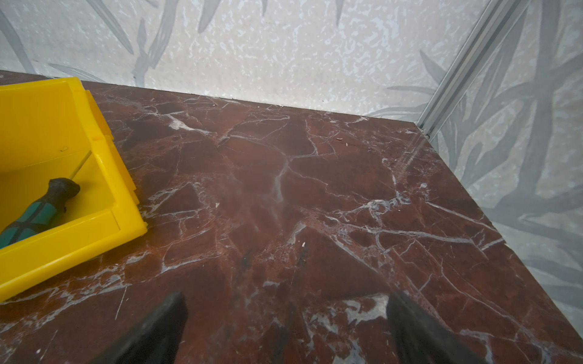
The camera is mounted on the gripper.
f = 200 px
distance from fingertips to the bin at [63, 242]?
roughly 169 mm
